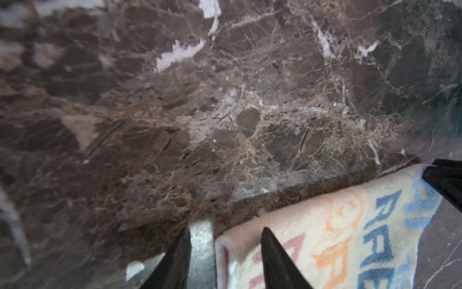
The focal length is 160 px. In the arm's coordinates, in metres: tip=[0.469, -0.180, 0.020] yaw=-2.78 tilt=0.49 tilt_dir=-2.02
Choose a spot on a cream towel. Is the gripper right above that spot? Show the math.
Cream towel: pixel (325, 238)
Where the gripper would land: (218, 229)
Error right in the image: about 0.084 m
Error up in the image: about -0.021 m
Image right, in the arm's axes = (cos(yaw), sin(yaw)) = (cos(-2.78), sin(-2.78)) = (-0.935, -0.354)
Image up, in the arm's axes = (-sin(yaw), cos(yaw)) = (0.354, -0.935)
Move = error right * image right + error up * image up = 0.084 * (-0.935, -0.354) + (-0.021) * (0.354, -0.935) = (-0.086, -0.010) m
New position = tip + move = (0.469, -0.180) + (-0.086, -0.010) = (0.383, -0.190) m
Distance to move = sqrt((-0.086)^2 + (-0.010)^2) = 0.087 m
Lined up (within 0.02 m)? 0.087 >= 0.02, so no
